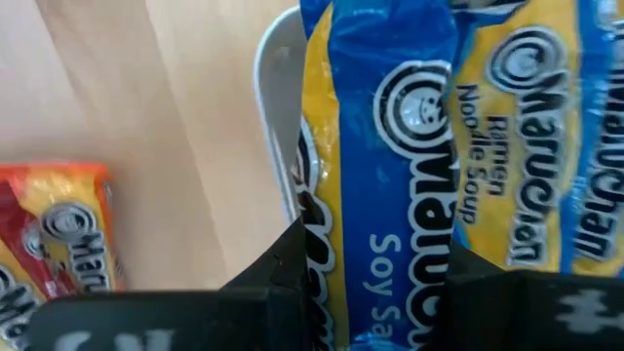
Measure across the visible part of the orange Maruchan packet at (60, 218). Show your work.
Physical size ≈ 5.2 cm
Opposite edges: (53, 163), (67, 273)
Size in the image = √((67 - 53)² + (273 - 163)²) = 111 px
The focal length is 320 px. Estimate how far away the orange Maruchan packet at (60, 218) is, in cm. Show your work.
Distance from the camera = focal length × physical size / size in the image = 320 × 5.2 / 111 = 15.0 cm
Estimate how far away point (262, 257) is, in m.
0.07
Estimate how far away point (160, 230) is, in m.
0.19
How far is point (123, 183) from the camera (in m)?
0.18
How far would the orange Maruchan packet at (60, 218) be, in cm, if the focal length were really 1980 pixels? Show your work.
Distance from the camera = focal length × physical size / size in the image = 1980 × 5.2 / 111 = 92.8 cm
